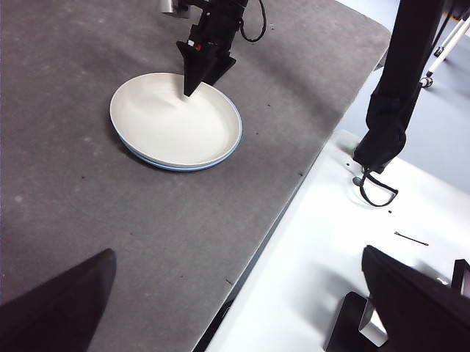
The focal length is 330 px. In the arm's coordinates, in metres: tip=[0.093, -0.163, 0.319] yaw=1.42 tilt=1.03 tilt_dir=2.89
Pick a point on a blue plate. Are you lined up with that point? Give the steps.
Blue plate: at (187, 169)
Where the gripper would land if it went straight down: below the image
Offset right in the image ≈ -0.034 m
Offset up in the image ≈ 0.265 m
Image right, in the arm's axes = (cos(yaw), sin(yaw)) = (cos(1.42), sin(1.42)) = (0.150, 0.989)
Image up, in the arm's axes = (-sin(yaw), cos(yaw)) = (-0.989, 0.150)
Move = offset right × image right + offset up × image up = -0.034 × (0.150, 0.989) + 0.265 × (-0.989, 0.150) = (-0.267, 0.006) m
Goal = tip + move = (0.093, -0.163) + (-0.267, 0.006) = (-0.174, -0.157) m
Distance to move = √((-0.267)² + 0.006²) = 0.267 m
Lined up (within 0.02 m)? 0.267 ≥ 0.02, so no
